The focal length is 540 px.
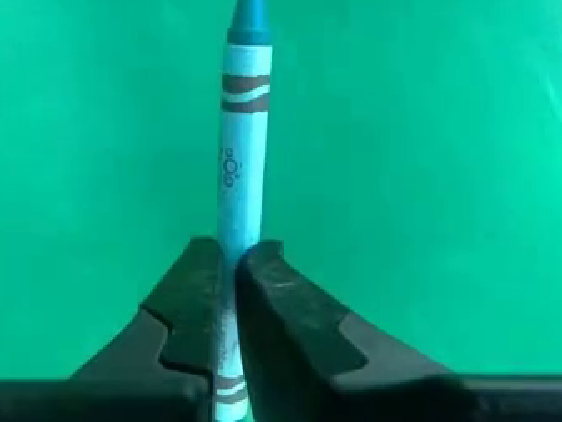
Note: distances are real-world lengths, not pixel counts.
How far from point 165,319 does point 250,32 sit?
0.162 feet

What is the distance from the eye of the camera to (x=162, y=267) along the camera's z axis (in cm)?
16.1

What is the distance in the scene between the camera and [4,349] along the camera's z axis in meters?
0.153

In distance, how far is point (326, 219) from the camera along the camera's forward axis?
16.9 centimetres

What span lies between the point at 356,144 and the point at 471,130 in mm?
36

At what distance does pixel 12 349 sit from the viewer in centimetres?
15.4

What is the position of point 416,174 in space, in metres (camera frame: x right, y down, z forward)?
(0.040, -0.011, 0.174)

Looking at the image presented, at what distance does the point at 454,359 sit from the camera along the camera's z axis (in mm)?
177

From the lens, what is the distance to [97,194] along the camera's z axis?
0.515 ft

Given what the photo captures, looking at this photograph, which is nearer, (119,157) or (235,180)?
(235,180)

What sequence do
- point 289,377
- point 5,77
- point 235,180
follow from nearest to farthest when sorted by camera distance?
point 289,377
point 235,180
point 5,77

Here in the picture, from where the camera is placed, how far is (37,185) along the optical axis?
6.06 inches

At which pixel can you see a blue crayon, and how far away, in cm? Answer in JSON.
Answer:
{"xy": [235, 132], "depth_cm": 9.5}

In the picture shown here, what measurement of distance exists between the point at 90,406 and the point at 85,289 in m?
0.132

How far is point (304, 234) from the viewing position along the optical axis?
16.8 cm

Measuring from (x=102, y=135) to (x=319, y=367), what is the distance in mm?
116

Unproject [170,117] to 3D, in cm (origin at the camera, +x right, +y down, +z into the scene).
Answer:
(-3.3, -2.8, 16.0)
